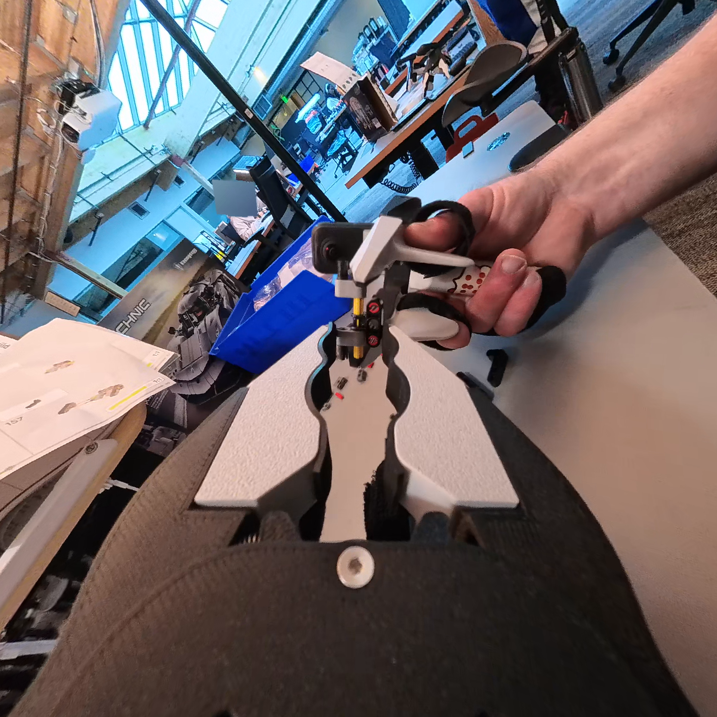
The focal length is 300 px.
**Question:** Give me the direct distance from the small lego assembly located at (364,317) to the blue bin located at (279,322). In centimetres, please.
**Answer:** 39.7 cm.

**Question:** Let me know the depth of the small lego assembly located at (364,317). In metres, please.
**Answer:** 0.145 m.

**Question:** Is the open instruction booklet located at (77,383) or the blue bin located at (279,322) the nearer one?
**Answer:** The open instruction booklet.

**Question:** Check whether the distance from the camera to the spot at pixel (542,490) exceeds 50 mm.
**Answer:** Yes.

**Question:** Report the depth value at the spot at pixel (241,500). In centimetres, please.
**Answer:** 6.3 cm.

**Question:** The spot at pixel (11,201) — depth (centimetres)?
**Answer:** 401.9 cm.

